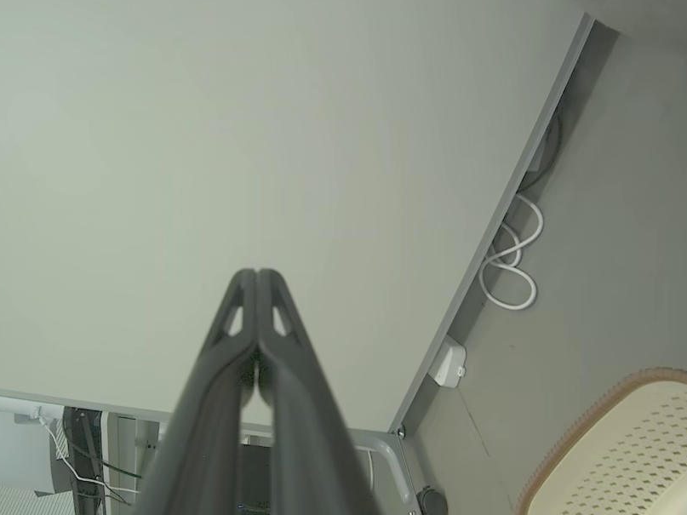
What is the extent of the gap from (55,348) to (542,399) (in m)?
0.90

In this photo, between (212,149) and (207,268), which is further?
(207,268)

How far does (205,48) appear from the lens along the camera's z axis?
558mm

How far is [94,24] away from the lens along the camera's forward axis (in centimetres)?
51.1

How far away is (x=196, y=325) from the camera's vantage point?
78.2 centimetres

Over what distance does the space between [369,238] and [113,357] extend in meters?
0.57

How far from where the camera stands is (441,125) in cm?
68.2

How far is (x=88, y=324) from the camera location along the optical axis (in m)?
0.74

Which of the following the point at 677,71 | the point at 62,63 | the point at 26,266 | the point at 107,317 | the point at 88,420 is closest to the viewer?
the point at 62,63

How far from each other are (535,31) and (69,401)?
1106 millimetres

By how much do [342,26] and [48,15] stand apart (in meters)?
0.40

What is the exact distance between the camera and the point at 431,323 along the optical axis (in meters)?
0.88

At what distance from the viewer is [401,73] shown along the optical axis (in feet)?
2.07

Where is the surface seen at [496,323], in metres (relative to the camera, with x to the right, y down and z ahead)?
(0.284, 0.125, 0.854)

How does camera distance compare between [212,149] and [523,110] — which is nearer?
[212,149]

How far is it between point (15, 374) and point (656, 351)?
43.22 inches

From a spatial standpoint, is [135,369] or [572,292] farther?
[135,369]

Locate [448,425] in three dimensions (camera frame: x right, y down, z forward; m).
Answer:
(0.219, 0.360, 0.943)

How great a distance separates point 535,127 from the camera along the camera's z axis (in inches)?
28.04

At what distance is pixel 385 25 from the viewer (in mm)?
595

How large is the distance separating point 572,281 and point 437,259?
205mm

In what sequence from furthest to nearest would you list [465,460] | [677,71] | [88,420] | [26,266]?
[88,420] > [465,460] > [26,266] > [677,71]

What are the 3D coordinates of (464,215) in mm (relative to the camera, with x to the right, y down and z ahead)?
(202, -71, 768)
